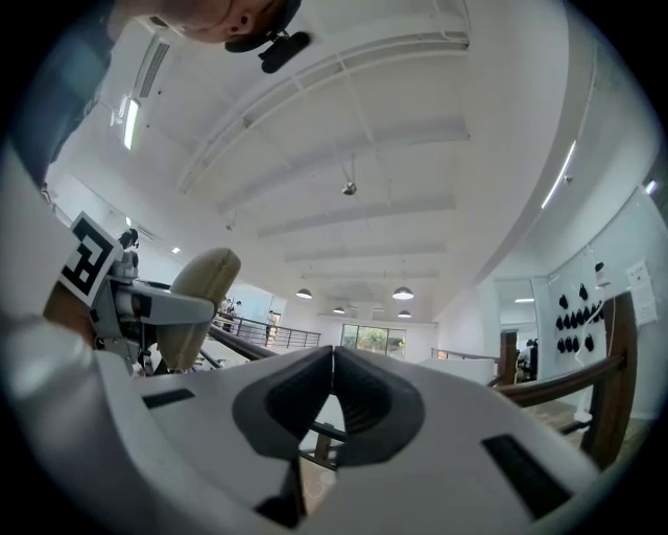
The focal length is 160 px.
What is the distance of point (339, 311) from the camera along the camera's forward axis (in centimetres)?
697.0

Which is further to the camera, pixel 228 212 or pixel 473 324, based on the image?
pixel 228 212

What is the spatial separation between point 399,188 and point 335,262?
10.945 ft

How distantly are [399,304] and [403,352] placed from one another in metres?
2.12

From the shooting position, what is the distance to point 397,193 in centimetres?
285.1

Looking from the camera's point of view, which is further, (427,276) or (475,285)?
(427,276)

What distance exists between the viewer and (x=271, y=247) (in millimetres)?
5392

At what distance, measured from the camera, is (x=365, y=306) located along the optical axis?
7167mm

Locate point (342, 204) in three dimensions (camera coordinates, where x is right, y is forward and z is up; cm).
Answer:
(13.3, 336.8, 143.8)

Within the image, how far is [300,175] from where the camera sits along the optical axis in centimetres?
262.3

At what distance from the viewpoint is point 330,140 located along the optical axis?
1998 mm

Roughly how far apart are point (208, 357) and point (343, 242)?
4193 millimetres

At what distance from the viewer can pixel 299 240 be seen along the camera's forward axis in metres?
4.88

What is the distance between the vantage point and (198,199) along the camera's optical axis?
323.6 centimetres

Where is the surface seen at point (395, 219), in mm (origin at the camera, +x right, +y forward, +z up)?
(1358, 3459, 1133)

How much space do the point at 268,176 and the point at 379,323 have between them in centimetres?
670.2

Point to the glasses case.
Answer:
(210, 274)

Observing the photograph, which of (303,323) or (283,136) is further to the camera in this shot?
(303,323)
